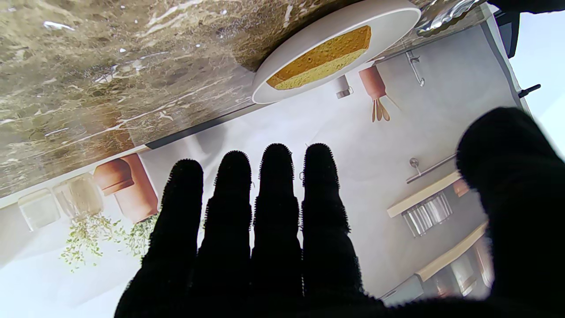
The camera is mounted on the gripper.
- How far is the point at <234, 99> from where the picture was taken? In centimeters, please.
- ~46.4 centimeters
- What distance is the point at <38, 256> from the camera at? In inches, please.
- ~21.0 inches
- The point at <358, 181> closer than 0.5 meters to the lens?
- No
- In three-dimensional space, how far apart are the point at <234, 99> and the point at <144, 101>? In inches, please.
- ~7.4 inches
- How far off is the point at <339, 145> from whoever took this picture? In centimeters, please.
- ~73.3 centimeters
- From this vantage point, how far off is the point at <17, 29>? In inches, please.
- ~5.4 inches
